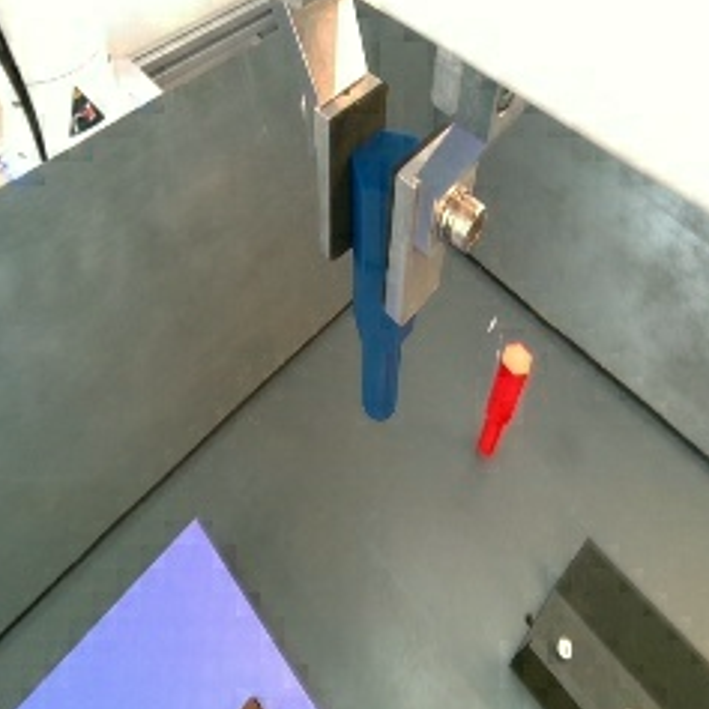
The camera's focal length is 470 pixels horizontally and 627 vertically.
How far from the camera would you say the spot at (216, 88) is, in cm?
around 41.1cm

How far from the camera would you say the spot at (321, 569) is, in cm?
around 37.3cm

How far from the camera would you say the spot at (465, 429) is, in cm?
around 43.4cm

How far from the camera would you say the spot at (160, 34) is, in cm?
around 81.0cm

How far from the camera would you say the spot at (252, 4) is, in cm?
around 88.8cm

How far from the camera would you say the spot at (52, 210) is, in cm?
around 34.6cm

